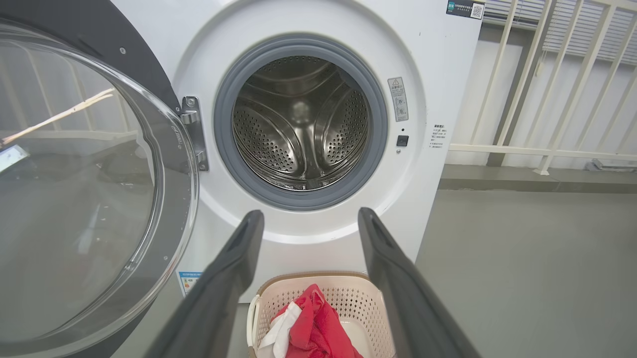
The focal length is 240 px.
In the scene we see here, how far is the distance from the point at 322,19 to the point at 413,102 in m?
0.22

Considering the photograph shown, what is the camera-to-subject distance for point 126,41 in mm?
267

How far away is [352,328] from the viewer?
570 millimetres

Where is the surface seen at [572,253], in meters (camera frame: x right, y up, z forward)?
(0.938, -0.295, 0.848)

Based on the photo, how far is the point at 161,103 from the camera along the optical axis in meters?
0.26

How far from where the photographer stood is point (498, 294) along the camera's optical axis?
678 millimetres

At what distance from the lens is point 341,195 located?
519mm

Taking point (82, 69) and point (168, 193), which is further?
point (168, 193)

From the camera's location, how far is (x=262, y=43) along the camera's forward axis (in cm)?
39.2

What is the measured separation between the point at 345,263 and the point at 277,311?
0.19 m

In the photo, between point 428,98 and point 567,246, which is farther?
point 567,246

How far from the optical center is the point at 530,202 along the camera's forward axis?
1.20 metres

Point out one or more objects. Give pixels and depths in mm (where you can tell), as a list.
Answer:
- door [84,189]
- drum [301,124]
- basket [343,294]: 575 mm

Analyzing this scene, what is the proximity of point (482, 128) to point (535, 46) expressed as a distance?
485 millimetres

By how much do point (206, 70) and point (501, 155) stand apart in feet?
5.91

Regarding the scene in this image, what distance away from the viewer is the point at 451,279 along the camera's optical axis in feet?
2.38

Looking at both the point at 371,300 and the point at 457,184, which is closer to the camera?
the point at 371,300

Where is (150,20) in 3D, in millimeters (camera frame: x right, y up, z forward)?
(-253, 231, 350)
